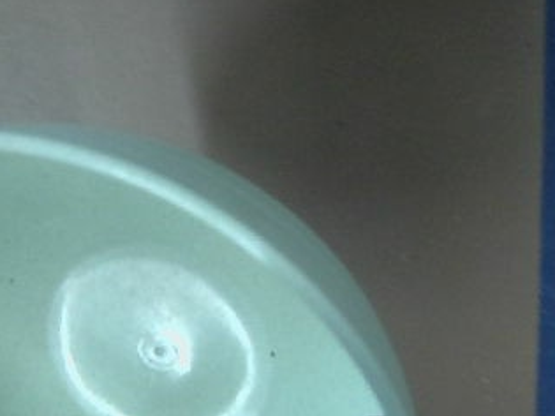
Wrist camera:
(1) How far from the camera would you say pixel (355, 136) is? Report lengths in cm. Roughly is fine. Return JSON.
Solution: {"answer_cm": 25}
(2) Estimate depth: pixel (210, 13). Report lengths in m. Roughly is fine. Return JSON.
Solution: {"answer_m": 0.24}
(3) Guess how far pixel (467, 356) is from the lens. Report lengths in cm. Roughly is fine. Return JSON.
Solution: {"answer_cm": 27}
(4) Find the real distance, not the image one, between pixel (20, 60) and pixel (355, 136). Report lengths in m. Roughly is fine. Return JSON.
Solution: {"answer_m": 0.10}
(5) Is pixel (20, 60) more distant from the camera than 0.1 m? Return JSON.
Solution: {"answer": true}
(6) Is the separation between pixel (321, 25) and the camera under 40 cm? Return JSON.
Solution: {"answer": true}
